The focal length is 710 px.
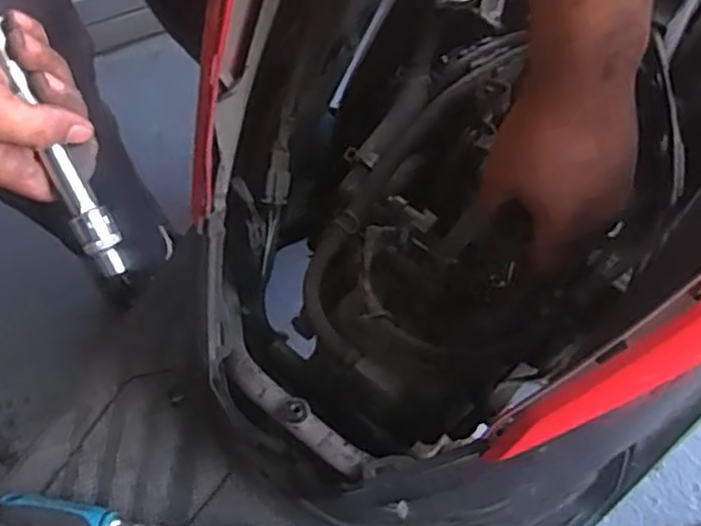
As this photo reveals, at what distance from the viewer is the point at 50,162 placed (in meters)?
0.399

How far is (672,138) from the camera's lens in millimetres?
539

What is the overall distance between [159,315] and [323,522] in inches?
9.27

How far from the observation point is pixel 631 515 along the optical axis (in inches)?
33.66

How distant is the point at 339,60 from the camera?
52.2cm

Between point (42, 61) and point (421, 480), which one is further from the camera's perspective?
point (421, 480)

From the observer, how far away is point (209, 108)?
436 millimetres

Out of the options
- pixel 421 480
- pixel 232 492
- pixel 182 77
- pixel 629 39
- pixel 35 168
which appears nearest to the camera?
pixel 629 39

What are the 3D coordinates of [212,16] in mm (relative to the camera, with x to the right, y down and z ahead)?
(-80, -142, 419)

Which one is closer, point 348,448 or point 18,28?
point 18,28

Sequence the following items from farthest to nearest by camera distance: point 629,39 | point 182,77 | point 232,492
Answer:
point 182,77 → point 232,492 → point 629,39

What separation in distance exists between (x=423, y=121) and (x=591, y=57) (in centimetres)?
21.0

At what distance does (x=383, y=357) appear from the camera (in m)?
0.499

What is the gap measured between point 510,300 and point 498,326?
0.089 feet

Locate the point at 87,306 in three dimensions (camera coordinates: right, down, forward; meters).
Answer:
(-0.349, 0.058, 0.940)

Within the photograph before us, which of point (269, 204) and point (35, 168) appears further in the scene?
point (269, 204)

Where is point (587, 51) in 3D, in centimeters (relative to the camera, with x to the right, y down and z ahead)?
(11.9, -10.6, 36.1)

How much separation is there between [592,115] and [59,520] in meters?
0.505

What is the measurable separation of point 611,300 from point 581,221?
0.194m

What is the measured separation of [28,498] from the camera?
57.9 cm

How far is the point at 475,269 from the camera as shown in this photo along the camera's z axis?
49.0cm

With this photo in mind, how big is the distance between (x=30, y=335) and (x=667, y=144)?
799 millimetres

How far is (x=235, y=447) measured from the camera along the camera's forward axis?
1.947 ft
